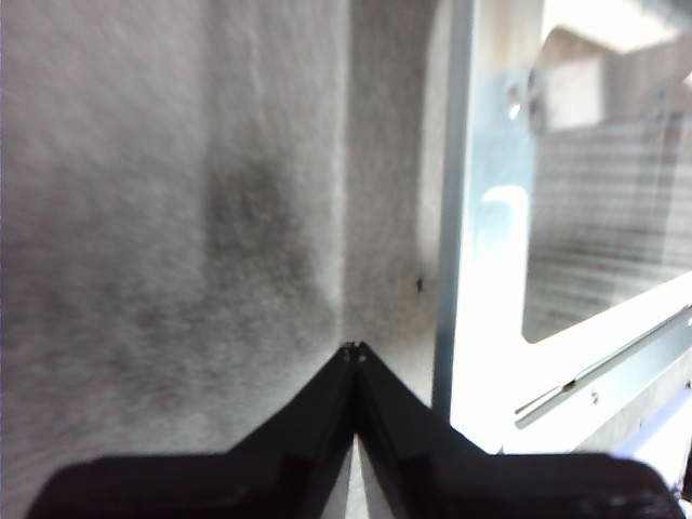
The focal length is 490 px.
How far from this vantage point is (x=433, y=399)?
0.381 ft

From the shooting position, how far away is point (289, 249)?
129mm

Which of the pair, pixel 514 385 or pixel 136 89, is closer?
pixel 136 89

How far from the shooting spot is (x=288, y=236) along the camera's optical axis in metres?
0.128

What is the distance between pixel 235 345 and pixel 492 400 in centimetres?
6.5

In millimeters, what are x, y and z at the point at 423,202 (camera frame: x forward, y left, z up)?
(161, -23, 19)

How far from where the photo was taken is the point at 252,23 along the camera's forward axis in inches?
4.44

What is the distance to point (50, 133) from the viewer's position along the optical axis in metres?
0.090

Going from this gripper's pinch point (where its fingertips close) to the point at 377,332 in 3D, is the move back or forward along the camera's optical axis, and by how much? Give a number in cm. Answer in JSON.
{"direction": "forward", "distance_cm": 3.3}

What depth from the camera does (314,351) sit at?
0.140m

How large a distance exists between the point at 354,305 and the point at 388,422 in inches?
2.41

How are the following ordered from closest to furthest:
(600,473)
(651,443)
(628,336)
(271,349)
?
(600,473)
(271,349)
(628,336)
(651,443)

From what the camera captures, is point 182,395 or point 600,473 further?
point 182,395

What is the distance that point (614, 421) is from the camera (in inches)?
13.09

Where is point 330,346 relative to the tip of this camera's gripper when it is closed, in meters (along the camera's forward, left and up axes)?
(0.020, 0.008, 0.004)

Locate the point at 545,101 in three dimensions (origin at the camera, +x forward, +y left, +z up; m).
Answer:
(0.165, -0.064, 0.053)

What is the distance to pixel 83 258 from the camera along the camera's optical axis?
0.317 feet

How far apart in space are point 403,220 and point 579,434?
0.090 m

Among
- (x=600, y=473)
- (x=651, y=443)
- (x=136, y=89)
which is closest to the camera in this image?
(x=600, y=473)

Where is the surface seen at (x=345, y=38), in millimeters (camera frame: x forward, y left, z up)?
(130, 2, 59)

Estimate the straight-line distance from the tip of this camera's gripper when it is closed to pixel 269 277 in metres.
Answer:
0.034

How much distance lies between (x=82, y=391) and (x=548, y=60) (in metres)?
0.163

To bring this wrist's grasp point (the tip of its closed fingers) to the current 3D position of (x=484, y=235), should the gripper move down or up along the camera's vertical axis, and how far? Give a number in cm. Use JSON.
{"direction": "up", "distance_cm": 3.5}

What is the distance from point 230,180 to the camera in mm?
115

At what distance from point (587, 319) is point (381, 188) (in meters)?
0.082

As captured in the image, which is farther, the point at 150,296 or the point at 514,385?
the point at 514,385

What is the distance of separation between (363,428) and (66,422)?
0.060 m
